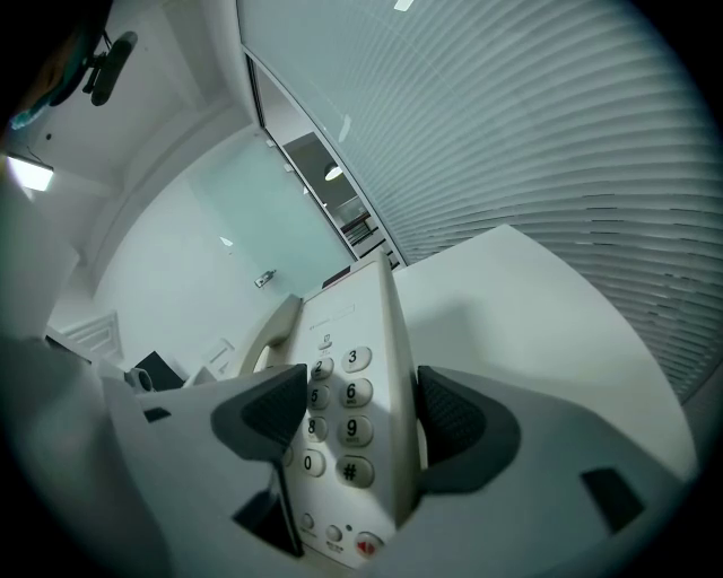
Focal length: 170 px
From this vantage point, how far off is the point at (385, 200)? Close to 62.6 cm.
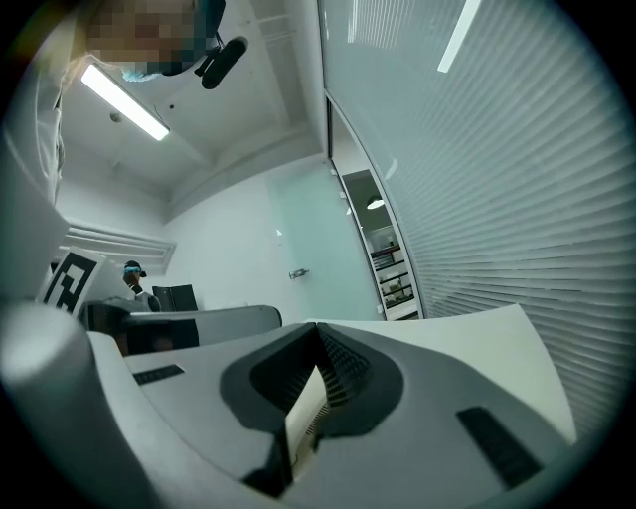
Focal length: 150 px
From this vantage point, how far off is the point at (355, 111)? Close to 66.2 cm.
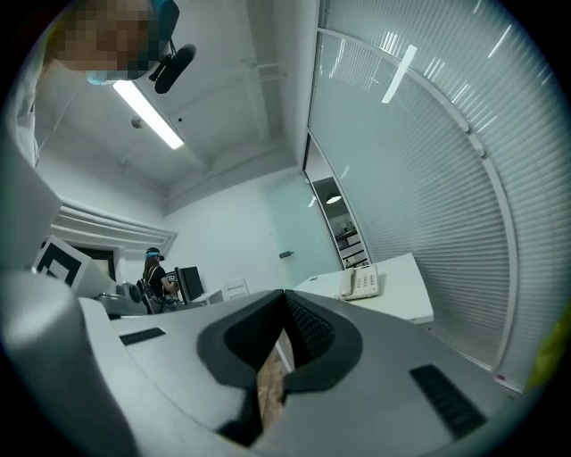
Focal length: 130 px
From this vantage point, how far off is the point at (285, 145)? Close to 243.5 cm.
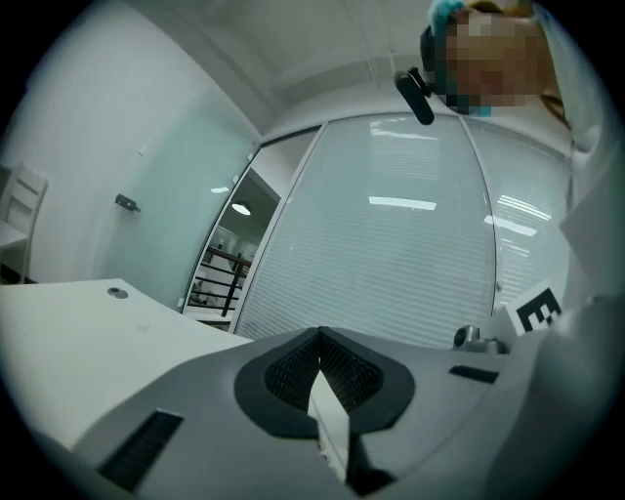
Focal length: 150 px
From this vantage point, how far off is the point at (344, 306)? Close to 52.4 cm.
